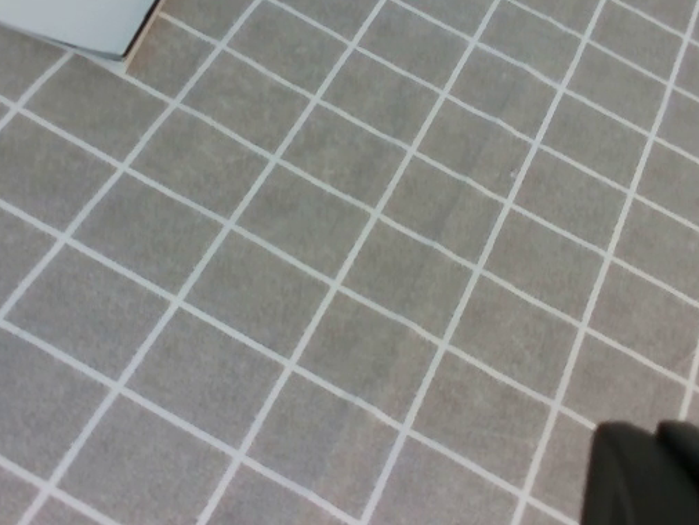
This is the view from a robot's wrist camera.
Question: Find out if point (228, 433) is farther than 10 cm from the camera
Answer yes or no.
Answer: Yes

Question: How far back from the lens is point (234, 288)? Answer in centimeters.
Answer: 31.4 cm

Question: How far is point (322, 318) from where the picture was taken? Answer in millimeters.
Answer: 318 mm

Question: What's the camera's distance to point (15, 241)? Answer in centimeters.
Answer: 30.0 cm

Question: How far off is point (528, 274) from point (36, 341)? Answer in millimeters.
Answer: 197 mm

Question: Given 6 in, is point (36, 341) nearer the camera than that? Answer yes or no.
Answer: No

